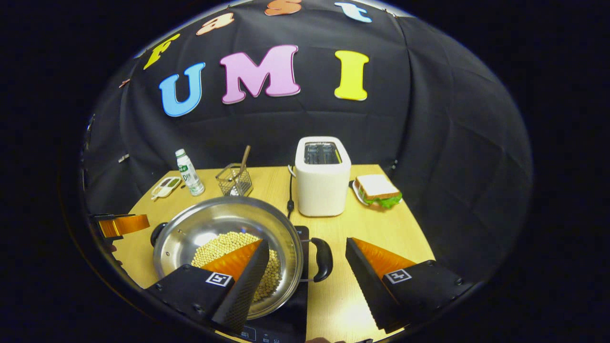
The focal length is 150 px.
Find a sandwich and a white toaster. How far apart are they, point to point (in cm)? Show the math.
Sandwich: pixel (380, 193), depth ≈ 36.0 cm
White toaster: pixel (322, 163), depth ≈ 31.7 cm
Gap in the image plane ≈ 17.7 cm
Depth gap = 36.0 - 31.7 = 4.3 cm
Total distance = √(gap in the image plane² + depth gap²) = √(17.7² + 4.3²) = 18.2 cm
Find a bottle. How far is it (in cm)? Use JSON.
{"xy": [185, 166], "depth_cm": 41.2}
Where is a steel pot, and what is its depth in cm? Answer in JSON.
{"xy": [223, 215], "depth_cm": 25.3}
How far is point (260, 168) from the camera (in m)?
0.647
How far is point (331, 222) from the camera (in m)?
0.360
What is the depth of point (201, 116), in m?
0.591
